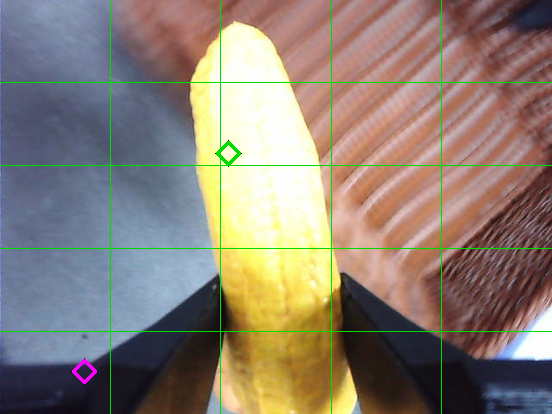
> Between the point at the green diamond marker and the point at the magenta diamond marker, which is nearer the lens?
The point at the magenta diamond marker
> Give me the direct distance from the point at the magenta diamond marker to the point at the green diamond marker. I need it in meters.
0.061 m
